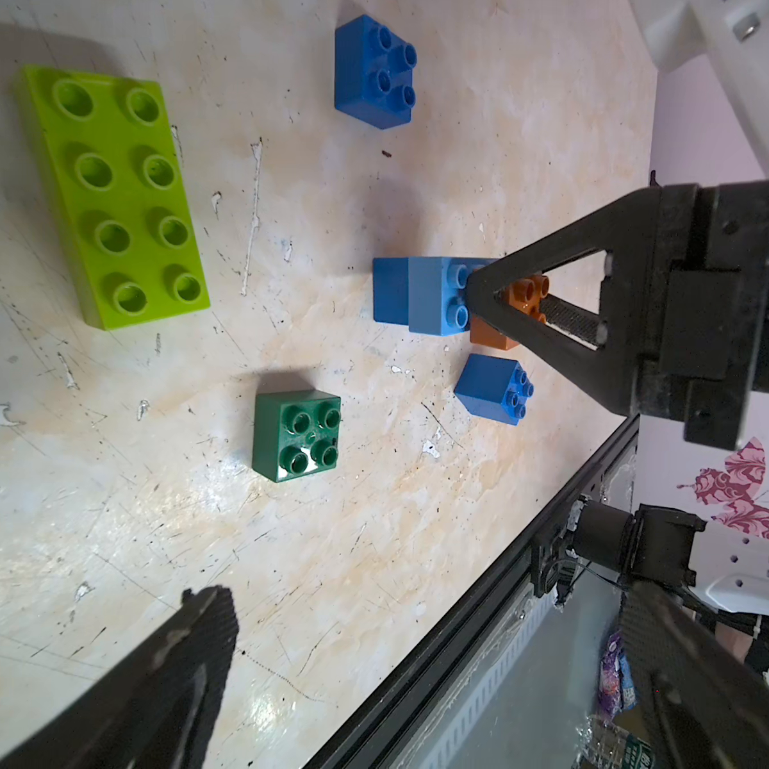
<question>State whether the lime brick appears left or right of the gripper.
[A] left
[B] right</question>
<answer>[A]</answer>
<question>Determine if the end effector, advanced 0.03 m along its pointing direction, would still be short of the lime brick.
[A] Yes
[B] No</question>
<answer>[A]</answer>
